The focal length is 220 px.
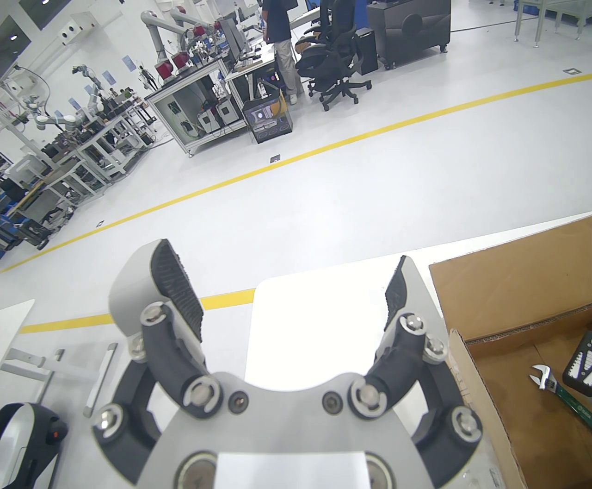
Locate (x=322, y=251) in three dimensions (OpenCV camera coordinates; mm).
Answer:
(228, 28, 1455)

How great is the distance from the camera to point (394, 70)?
277.1 centimetres

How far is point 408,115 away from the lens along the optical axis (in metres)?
2.047

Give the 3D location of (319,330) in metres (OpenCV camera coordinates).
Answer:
(0.079, 0.206, 0.545)

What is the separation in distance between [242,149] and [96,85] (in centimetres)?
367.4

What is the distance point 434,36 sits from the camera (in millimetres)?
2517

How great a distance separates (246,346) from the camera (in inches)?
48.95

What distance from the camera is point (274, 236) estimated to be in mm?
1693

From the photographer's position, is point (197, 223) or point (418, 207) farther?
point (197, 223)

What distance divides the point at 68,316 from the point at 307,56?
145.90 inches

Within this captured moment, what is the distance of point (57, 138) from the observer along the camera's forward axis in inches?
158.45

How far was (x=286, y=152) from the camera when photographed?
2392mm

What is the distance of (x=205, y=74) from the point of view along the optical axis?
8.478ft

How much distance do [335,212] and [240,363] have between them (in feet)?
3.822

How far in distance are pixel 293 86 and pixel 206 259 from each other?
2927mm

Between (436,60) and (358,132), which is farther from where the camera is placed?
(436,60)

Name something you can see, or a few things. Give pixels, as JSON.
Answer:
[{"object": "wrench", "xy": [550, 384]}]

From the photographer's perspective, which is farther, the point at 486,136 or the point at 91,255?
the point at 91,255
